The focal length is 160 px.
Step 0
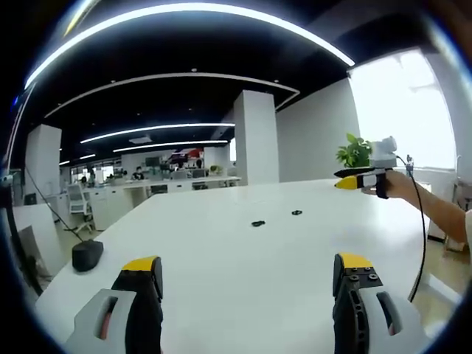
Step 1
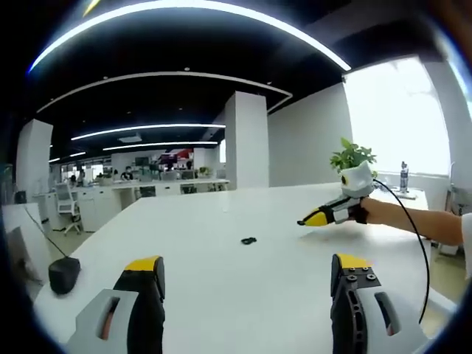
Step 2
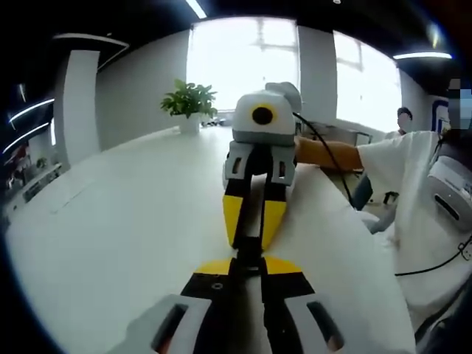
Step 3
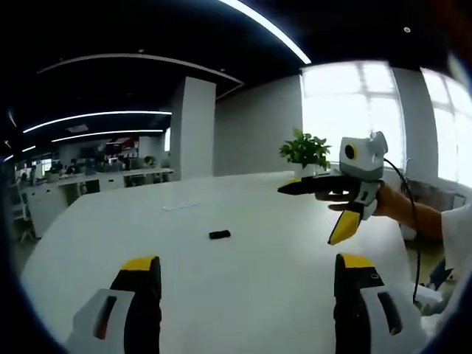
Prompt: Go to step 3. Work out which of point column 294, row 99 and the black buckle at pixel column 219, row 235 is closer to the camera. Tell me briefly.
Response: Should be the black buckle at pixel column 219, row 235.

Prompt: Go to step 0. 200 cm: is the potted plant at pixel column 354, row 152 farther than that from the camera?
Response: No

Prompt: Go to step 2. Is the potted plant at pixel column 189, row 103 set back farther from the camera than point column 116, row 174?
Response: Yes

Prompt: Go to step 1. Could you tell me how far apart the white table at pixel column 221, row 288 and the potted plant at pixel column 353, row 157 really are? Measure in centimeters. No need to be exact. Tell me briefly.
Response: I'd say 106 cm.

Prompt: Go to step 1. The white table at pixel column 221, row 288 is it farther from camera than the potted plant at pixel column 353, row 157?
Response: No

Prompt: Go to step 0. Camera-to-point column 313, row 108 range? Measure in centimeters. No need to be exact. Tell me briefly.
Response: Depth: 264 cm.

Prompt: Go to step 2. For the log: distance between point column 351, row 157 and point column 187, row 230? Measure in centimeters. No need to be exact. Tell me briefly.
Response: I get 38 cm.

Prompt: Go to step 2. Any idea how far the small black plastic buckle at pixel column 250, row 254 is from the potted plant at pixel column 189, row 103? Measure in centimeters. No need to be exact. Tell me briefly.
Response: Roughly 93 cm in a straight line.

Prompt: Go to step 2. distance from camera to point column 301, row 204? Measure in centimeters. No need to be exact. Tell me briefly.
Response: It's about 22 cm away.

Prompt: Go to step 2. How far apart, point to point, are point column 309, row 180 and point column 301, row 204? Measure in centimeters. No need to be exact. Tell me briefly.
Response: About 9 cm.

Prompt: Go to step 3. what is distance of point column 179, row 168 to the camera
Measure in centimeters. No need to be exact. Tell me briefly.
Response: Around 270 cm.

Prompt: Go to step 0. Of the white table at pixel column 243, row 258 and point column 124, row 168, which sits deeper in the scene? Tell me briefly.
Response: I think point column 124, row 168.

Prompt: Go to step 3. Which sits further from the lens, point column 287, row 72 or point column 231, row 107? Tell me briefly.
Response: Point column 231, row 107 lies farther out.

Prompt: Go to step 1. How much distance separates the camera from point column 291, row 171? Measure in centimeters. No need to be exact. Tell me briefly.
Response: It's about 334 cm away.

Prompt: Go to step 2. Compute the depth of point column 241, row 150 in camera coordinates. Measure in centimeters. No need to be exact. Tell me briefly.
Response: I'd estimate 20 cm.

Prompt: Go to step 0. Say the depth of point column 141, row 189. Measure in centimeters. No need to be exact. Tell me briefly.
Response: The depth is 269 cm.

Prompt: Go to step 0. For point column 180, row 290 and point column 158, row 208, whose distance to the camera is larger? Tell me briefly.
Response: point column 158, row 208

